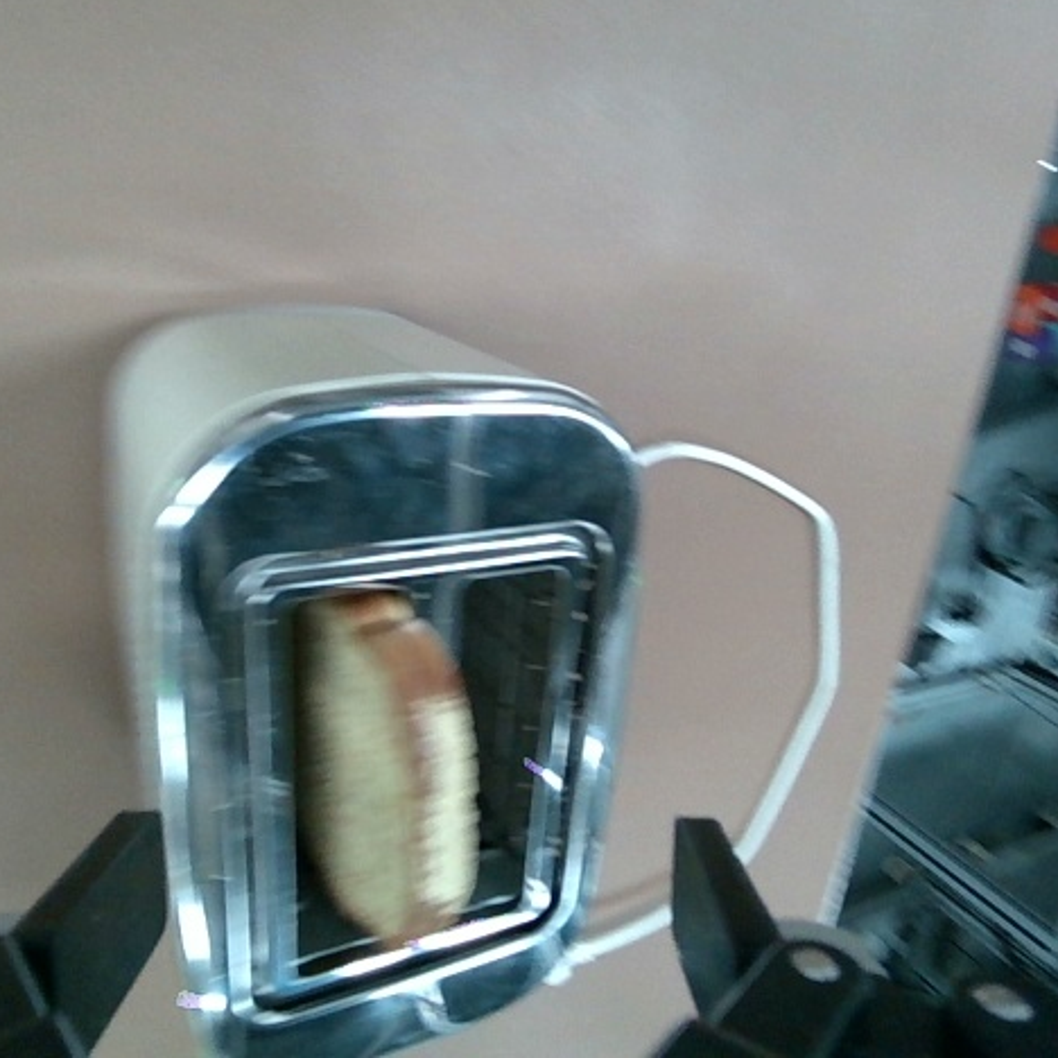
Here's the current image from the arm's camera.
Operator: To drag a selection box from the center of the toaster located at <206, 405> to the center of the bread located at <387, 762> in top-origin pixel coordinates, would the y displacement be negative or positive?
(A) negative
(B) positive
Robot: (B) positive
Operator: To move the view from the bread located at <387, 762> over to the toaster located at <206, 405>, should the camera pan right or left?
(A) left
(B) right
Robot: (A) left
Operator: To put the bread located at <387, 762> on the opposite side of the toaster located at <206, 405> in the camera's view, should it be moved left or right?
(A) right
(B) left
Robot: (B) left
